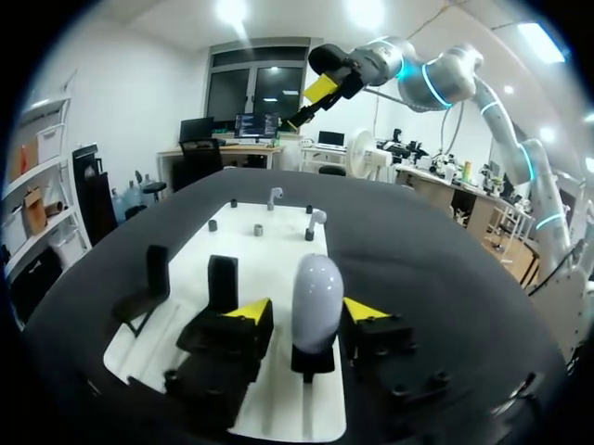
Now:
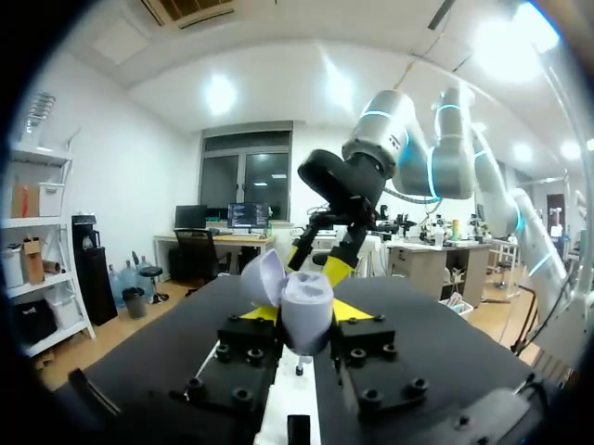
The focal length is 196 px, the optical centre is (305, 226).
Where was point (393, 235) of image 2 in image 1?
[404, 160]
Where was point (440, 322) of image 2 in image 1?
[451, 232]
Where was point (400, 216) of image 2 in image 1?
[413, 143]
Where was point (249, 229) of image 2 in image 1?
[256, 139]
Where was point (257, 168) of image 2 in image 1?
[268, 81]
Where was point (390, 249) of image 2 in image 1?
[398, 172]
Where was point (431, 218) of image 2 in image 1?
[443, 156]
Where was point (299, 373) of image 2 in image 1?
[307, 240]
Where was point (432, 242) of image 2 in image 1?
[442, 176]
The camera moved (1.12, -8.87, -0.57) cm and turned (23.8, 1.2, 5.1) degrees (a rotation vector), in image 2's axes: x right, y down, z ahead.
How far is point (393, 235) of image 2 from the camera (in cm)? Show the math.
Same point in image 1: (404, 160)
Lens distortion: too large to triangulate
Estimated depth ≈ 175.5 cm
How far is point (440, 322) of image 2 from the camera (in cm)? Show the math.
Same point in image 1: (451, 232)
Lens distortion: too large to triangulate
Estimated depth ≈ 30.6 cm
